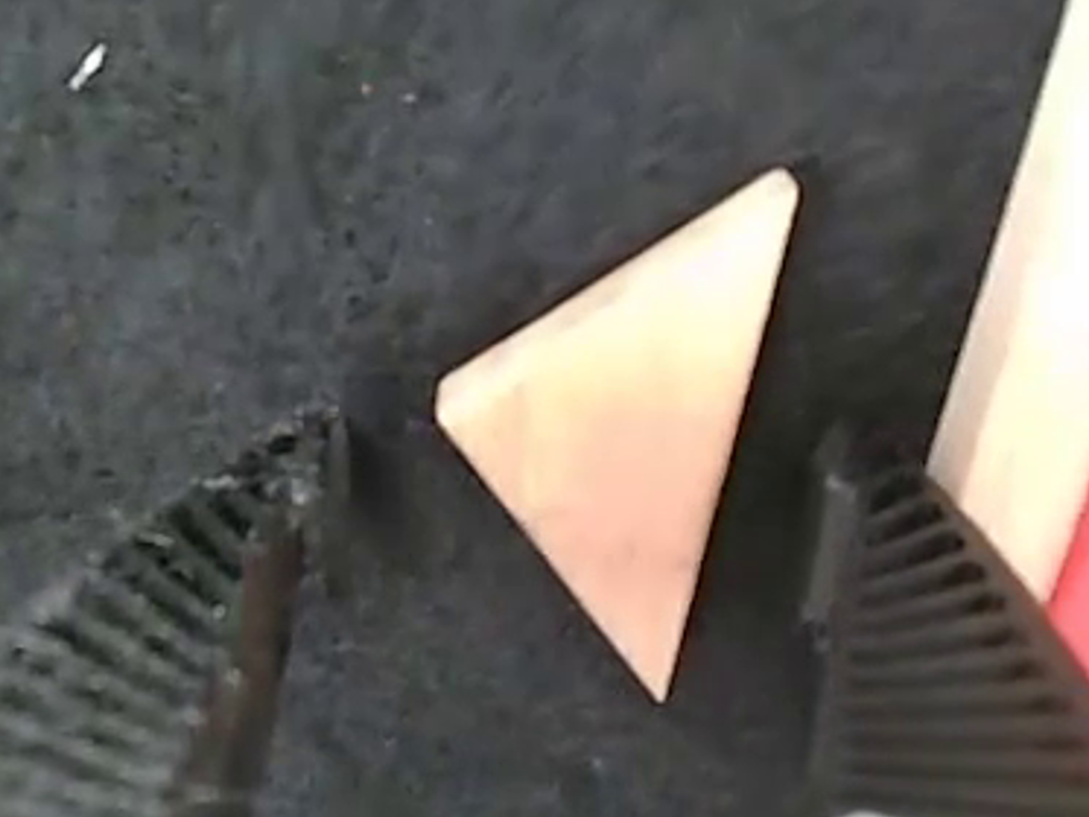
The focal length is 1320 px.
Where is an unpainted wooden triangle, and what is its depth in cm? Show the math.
Position in the image: (626, 421)
Opposite edges: (462, 366), (733, 438)
Span in pixels = sqrt((733 - 462)**2 + (438 - 366)**2) = 280 px
Physical span ~ 2.5 cm
Distance = focal length * physical span / span in pixels = 1320 * 2.5 / 280 = 11.8 cm
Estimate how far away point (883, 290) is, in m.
0.115
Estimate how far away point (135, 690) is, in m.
0.091
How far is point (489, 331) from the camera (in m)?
0.120
